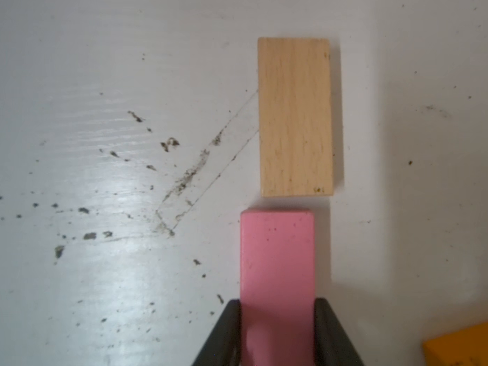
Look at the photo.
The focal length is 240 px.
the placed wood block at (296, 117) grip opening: 2.9 centimeters
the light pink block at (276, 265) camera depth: 8.8 centimeters
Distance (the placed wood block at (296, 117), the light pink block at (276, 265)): 5.4 centimeters
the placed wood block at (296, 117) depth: 9.3 centimeters
